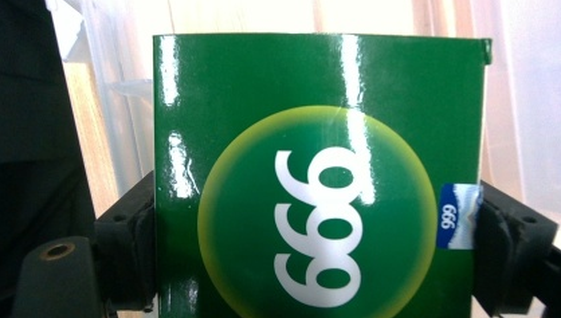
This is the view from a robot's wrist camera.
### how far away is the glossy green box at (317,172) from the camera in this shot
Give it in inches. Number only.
2.6

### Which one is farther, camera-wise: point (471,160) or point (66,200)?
point (66,200)

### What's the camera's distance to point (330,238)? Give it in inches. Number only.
2.7

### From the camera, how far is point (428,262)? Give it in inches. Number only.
2.8

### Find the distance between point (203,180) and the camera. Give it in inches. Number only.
2.6

